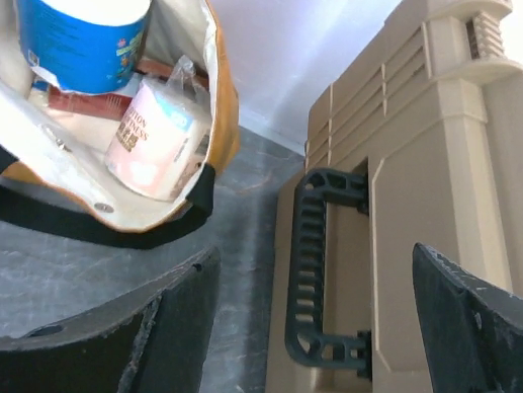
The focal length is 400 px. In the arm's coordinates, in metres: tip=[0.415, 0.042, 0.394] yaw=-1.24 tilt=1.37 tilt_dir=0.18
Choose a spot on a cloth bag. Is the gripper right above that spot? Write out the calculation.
Cloth bag: at (54, 156)
Going straight down, the gripper lands at: (119, 350)
Gap right in the image ~ -0.101 m
Gap up in the image ~ 0.115 m
Image right, in the arm's axes = (cos(yaw), sin(yaw)) = (cos(-1.24), sin(-1.24)) = (0.325, -0.946)
Image up, in the arm's axes = (-sin(yaw), cos(yaw)) = (0.946, 0.325)
Move = gap right * image right + gap up * image up = -0.101 * (0.325, -0.946) + 0.115 * (0.946, 0.325) = (0.076, 0.133) m
New position = tip + move = (0.415, 0.042) + (0.076, 0.133) = (0.491, 0.175) m
Length of the move = sqrt(0.076**2 + 0.133**2) = 0.153 m
Lined up (within 0.02 m)? 0.153 >= 0.02, so no
